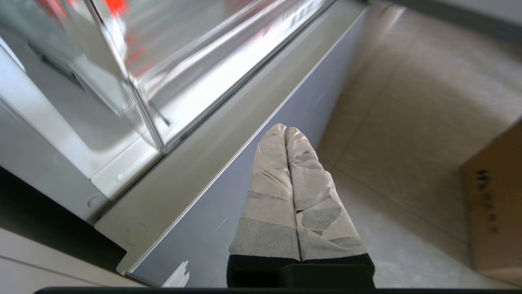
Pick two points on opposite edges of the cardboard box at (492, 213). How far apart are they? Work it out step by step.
Physical size ~ 50.1 cm
Opposite edges: (492, 142), (492, 277)
Size in the image = 277 - 142 = 135 px
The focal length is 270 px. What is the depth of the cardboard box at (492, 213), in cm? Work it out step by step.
Depth = focal length * physical size / size in the image = 270 * 50.1 / 135 = 100.2 cm
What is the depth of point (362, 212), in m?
1.127
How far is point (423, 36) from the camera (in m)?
1.881
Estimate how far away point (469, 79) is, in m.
1.635
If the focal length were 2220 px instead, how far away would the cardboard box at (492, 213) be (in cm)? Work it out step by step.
Depth = focal length * physical size / size in the image = 2220 * 50.1 / 135 = 823.9 cm
